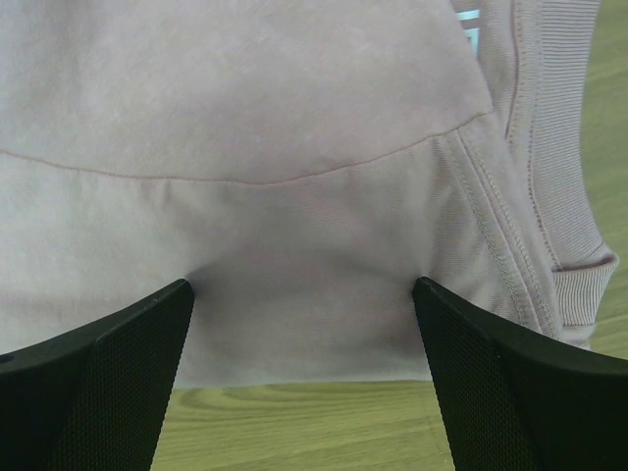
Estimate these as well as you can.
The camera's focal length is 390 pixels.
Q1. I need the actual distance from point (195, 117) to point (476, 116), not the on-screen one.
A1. About 0.094 meters.

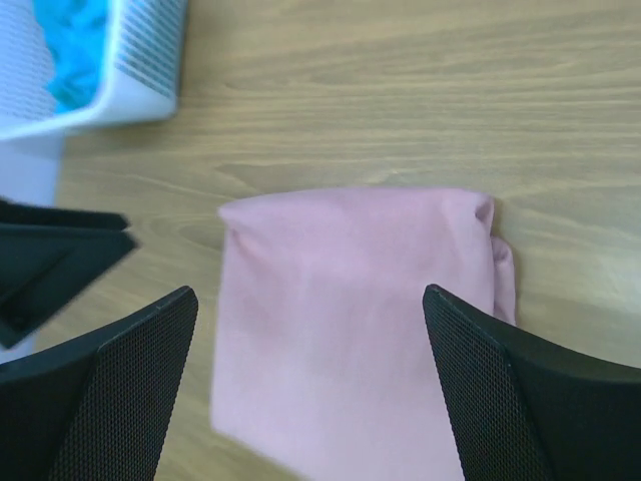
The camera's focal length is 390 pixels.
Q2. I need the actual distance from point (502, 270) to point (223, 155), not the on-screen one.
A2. About 0.301 meters.

